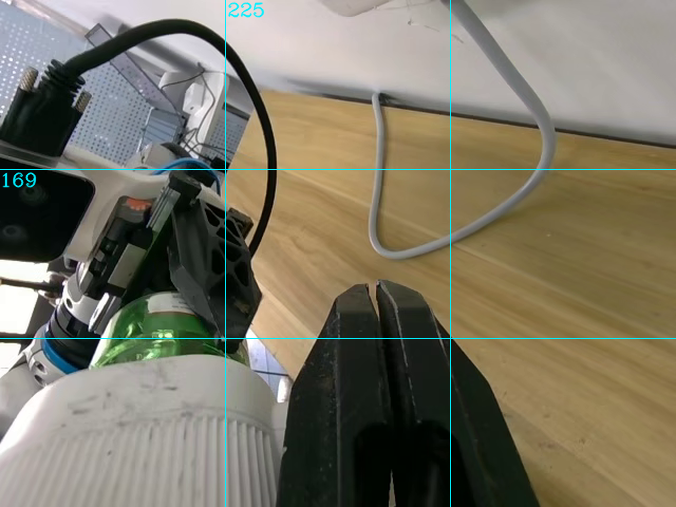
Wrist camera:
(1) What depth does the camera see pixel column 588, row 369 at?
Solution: ~24.6 centimeters
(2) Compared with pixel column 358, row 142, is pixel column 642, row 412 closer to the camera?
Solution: yes
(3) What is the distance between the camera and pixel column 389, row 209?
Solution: ~40.4 centimeters
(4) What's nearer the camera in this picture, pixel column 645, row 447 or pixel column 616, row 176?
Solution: pixel column 645, row 447
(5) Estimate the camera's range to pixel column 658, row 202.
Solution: ~24.0 centimeters
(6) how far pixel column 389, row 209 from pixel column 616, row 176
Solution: ~19.3 centimeters
